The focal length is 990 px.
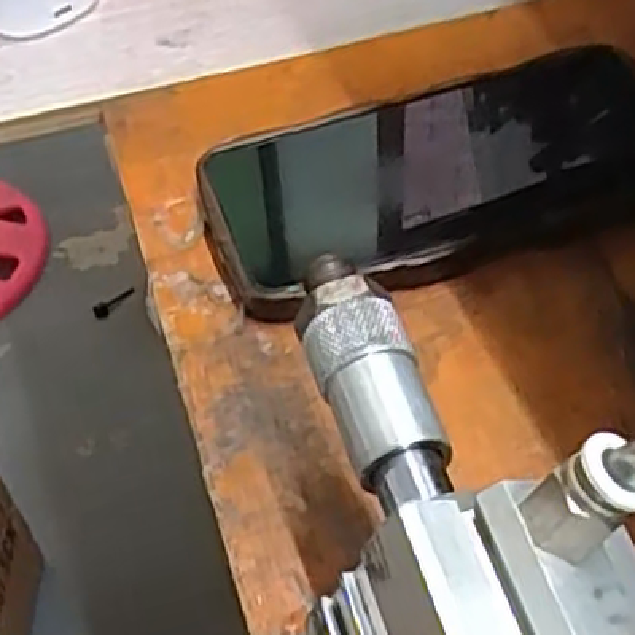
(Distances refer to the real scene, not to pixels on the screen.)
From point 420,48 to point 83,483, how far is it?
2.740 ft

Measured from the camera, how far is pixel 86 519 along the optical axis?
1132 millimetres

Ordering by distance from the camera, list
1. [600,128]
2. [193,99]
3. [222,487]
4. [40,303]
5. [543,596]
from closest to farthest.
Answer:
[543,596], [222,487], [193,99], [600,128], [40,303]

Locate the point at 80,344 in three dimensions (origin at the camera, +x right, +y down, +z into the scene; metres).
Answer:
(-0.298, 0.035, 1.241)

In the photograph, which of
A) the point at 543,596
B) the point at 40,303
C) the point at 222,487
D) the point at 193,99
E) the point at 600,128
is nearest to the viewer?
the point at 543,596

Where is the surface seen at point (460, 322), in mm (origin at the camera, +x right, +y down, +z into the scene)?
(46, 2, 322)

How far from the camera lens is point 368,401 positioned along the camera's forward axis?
0.709ft

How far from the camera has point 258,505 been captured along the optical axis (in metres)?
0.28

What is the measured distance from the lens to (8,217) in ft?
4.42

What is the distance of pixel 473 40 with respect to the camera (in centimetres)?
41.3

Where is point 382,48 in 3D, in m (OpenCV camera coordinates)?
(0.026, -0.107, 0.416)

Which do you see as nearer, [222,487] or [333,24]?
[222,487]

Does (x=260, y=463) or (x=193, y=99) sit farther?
(x=193, y=99)

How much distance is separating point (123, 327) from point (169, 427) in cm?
18.2

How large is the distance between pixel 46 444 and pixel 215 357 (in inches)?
33.79

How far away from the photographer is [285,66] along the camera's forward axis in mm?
410

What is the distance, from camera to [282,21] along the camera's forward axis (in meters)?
0.43

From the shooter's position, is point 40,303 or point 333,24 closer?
point 333,24

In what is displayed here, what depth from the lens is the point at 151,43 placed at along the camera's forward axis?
428 mm

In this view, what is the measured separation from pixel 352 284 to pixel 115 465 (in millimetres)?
946

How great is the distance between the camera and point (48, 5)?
0.43 metres

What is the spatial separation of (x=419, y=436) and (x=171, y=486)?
0.97 metres

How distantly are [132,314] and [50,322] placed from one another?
11.5cm
